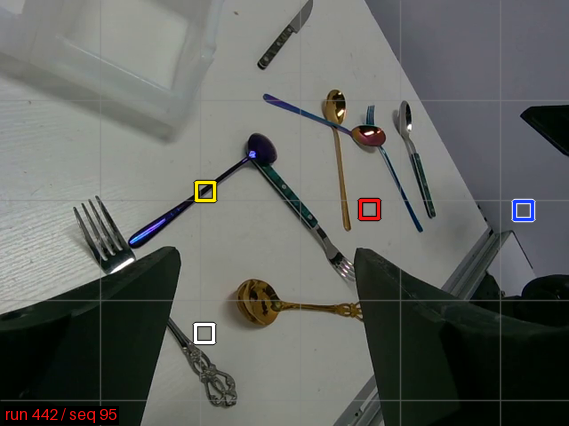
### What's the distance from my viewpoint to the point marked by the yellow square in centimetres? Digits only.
34

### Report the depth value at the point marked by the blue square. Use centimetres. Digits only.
72

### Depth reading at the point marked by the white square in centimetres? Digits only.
30

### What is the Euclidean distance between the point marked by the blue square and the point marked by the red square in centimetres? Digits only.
45

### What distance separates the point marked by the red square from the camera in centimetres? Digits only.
49

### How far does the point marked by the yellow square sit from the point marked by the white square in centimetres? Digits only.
13

